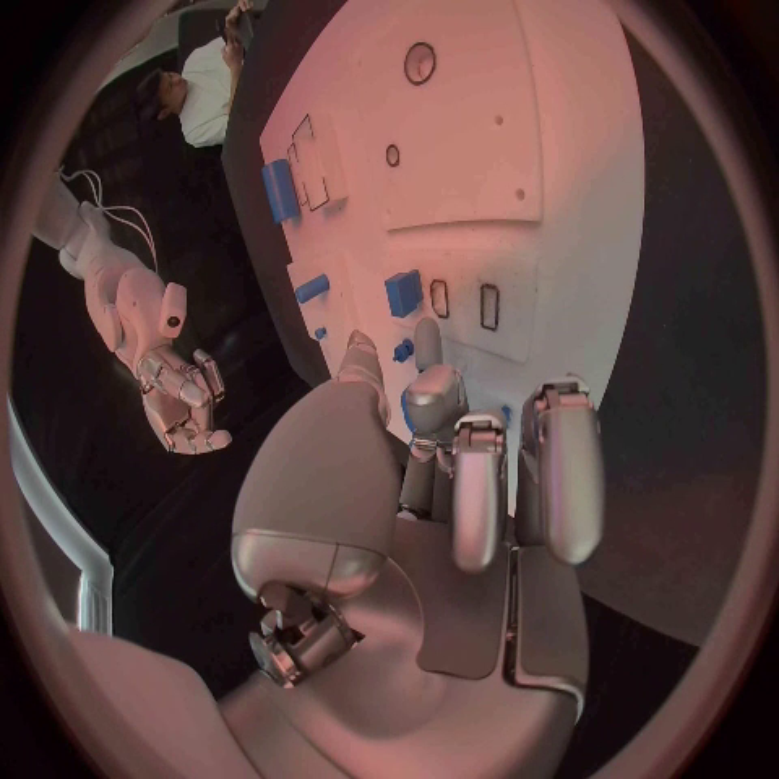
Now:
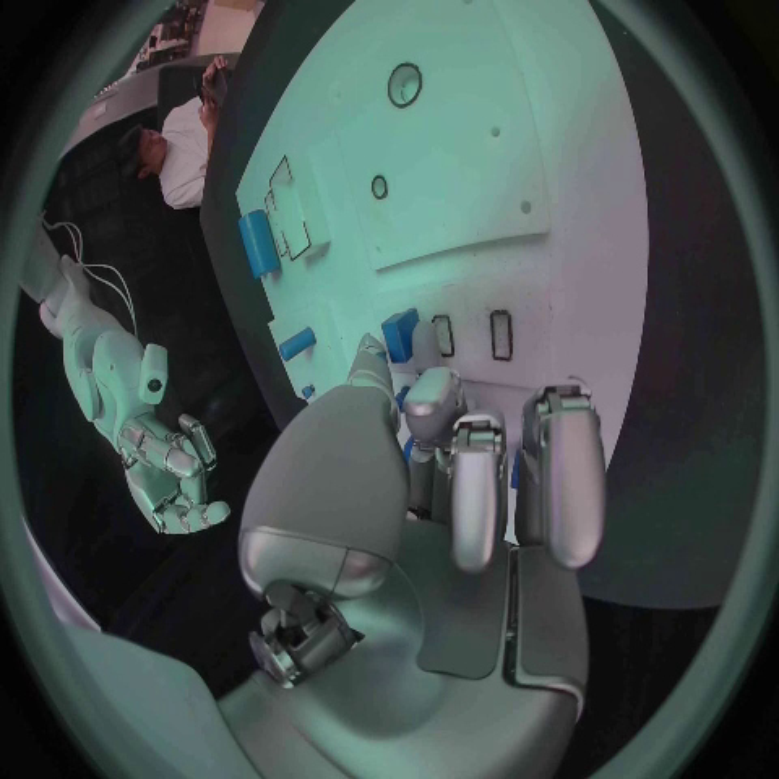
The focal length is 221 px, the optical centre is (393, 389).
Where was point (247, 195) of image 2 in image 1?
[271, 144]
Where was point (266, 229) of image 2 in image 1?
[289, 179]
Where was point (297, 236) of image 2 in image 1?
[317, 189]
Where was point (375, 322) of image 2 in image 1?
[381, 278]
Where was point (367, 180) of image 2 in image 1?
[382, 148]
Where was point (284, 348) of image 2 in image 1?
[300, 291]
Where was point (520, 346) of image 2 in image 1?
[505, 320]
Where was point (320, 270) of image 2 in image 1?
[337, 222]
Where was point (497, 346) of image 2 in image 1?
[485, 316]
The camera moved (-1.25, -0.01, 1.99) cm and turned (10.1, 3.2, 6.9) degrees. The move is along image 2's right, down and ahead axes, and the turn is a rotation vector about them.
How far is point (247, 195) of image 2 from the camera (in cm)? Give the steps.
Same point in image 1: (271, 144)
Lens distortion: too large to triangulate
Estimated depth: about 20.9 cm
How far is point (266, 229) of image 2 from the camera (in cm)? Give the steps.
Same point in image 1: (289, 179)
Lens distortion: too large to triangulate
Estimated depth: about 19.7 cm
